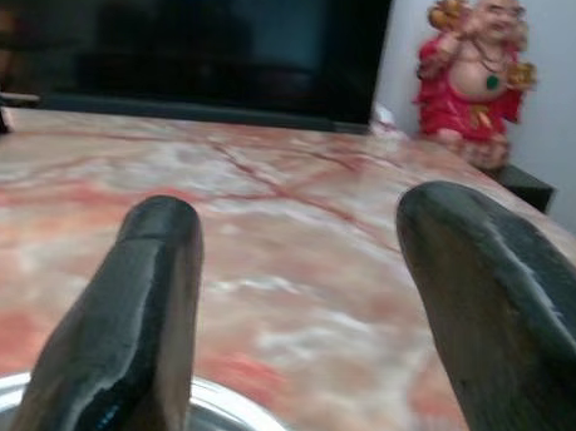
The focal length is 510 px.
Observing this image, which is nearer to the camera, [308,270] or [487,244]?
[487,244]

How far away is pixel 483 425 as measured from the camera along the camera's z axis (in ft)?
0.253

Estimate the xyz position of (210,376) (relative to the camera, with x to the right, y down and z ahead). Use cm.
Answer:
(-4.2, 8.7, 26.7)

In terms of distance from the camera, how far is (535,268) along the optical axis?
2.73 inches

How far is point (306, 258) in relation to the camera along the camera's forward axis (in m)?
0.412

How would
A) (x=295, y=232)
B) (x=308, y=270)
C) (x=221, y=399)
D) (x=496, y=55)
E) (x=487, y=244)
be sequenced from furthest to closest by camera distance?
(x=496, y=55)
(x=295, y=232)
(x=308, y=270)
(x=221, y=399)
(x=487, y=244)

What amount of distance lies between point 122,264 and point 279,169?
57.4 centimetres

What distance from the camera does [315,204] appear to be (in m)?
0.533

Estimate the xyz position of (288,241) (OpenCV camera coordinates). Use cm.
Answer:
(-0.1, 2.2, 43.9)

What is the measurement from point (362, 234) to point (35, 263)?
0.917ft

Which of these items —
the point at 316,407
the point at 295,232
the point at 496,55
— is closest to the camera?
the point at 316,407

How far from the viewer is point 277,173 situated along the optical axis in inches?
24.51

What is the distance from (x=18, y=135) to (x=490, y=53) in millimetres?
1225

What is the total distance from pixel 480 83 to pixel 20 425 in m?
1.506

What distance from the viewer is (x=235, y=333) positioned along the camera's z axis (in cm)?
30.5

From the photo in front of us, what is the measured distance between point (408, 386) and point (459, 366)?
0.211 metres

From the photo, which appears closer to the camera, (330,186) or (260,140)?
(330,186)

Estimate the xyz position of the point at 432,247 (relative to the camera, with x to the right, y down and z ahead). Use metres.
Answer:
(0.026, 0.006, 0.093)

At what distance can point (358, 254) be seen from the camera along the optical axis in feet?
1.414

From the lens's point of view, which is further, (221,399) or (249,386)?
(249,386)

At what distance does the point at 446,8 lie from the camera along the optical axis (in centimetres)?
140.4

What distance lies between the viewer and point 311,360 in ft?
0.956

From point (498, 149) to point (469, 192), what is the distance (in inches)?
59.25
